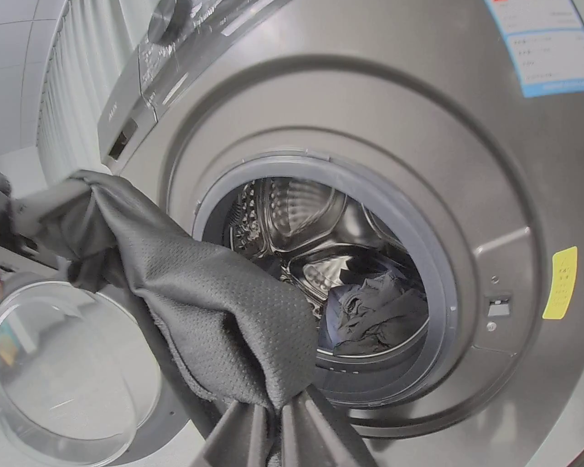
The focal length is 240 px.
Would you say the point at (x=366, y=177) or the point at (x=100, y=201) is farther from the camera? Reply in plain English. -> Measured from the camera, the farther of the point at (x=366, y=177) and the point at (x=100, y=201) is the point at (x=366, y=177).
Estimate the distance from the camera to the point at (x=421, y=163). Roughly is fine. Reply in plain English. -> By my estimate, the point at (x=421, y=163) is 15 centimetres from the camera.
What is the depth value of the point at (x=454, y=278)? Roughly is fine. Reply in plain English. -> By my estimate, the point at (x=454, y=278) is 16 centimetres from the camera.
What's the distance between the point at (x=366, y=177) and the point at (x=379, y=261)? Roughly is fine. Reply in plain English. -> The segment joining the point at (x=366, y=177) and the point at (x=379, y=261) has a length of 36 centimetres.
In this picture, how far from the camera is the point at (x=379, y=261)? Roughly is fine. Reply in plain English. -> From the lens, the point at (x=379, y=261) is about 49 centimetres away.
How far is the point at (x=454, y=278) from the point at (x=100, y=201)? Roughly is fine. Reply in plain English. -> The distance separating the point at (x=454, y=278) and the point at (x=100, y=201) is roughly 25 centimetres.
Check whether the distance from the camera to the point at (x=176, y=190) is below 60 centimetres. Answer yes or no. -> yes
What distance separates the point at (x=402, y=94) from the camera? Roughly is fine. Reply in plain English. -> In camera coordinates, the point at (x=402, y=94) has a depth of 13 centimetres.
